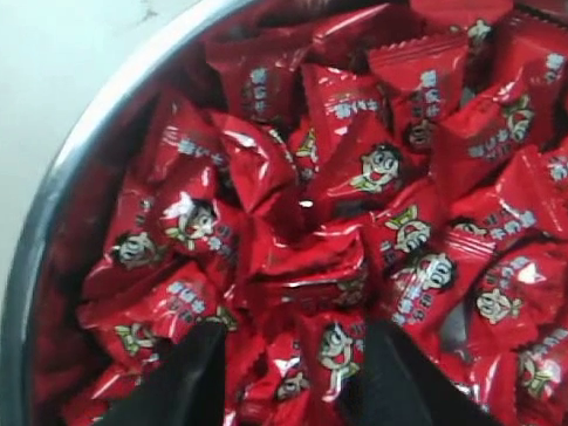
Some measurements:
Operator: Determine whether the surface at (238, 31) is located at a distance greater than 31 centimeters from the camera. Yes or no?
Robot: no
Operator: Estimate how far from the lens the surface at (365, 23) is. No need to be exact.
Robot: 17 centimeters
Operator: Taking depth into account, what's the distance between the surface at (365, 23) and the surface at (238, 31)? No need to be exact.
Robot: 4 centimeters
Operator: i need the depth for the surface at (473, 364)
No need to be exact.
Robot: 17 centimeters
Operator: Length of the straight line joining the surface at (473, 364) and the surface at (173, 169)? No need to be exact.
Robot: 11 centimeters
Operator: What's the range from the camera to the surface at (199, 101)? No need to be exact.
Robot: 18 centimeters
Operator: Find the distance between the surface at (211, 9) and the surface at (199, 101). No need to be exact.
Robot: 3 centimeters
